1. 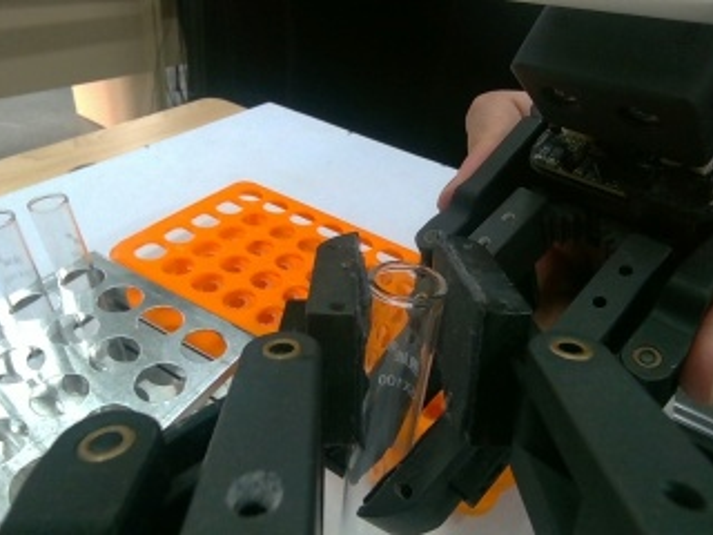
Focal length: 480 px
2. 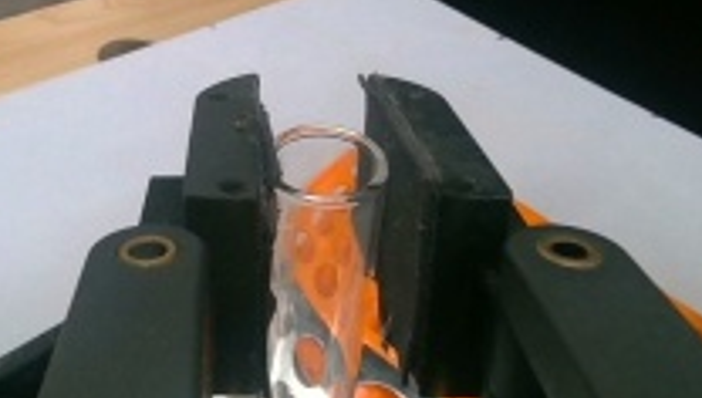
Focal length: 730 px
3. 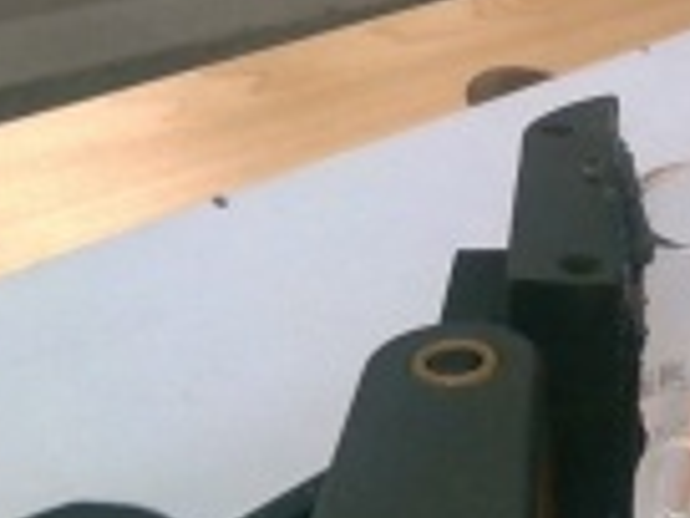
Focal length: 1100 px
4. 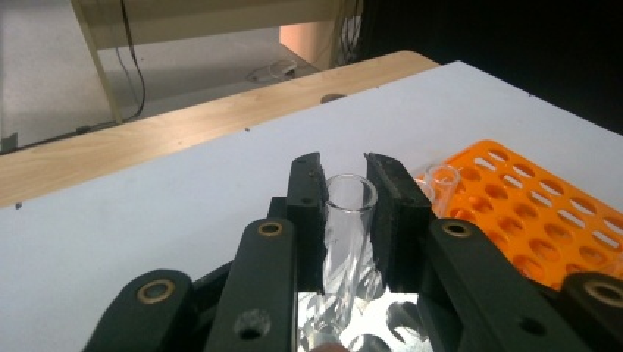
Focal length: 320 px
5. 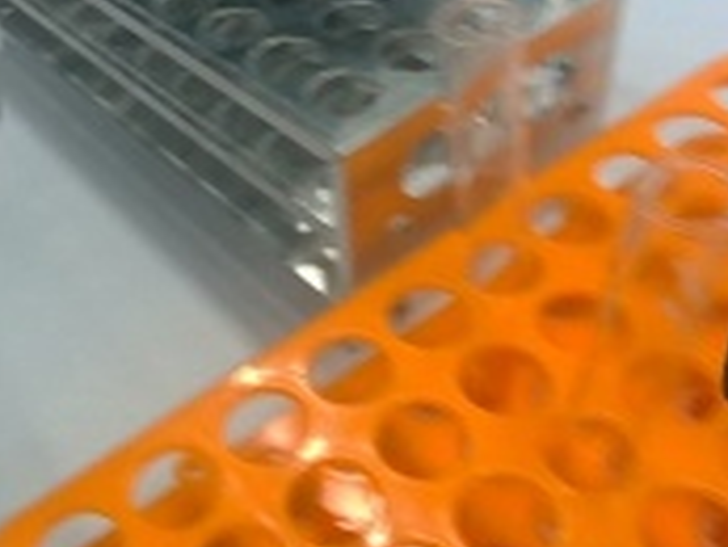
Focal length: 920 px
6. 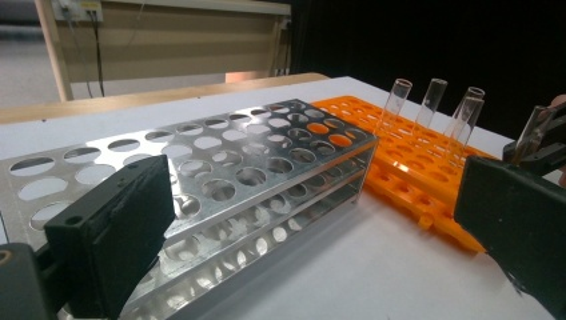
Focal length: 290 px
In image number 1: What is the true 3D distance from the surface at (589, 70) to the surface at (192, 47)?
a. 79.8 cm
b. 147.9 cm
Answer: b
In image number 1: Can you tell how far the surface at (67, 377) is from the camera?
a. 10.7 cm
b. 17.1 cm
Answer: b
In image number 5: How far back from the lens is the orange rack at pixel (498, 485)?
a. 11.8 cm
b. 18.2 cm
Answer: b
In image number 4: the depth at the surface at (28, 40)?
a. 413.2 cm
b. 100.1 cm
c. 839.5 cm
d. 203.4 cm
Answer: d
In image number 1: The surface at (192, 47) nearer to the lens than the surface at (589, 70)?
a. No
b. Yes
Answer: a
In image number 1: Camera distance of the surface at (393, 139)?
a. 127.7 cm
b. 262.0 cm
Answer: a
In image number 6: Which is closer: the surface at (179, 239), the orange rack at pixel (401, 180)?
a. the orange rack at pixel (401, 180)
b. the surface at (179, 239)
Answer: b
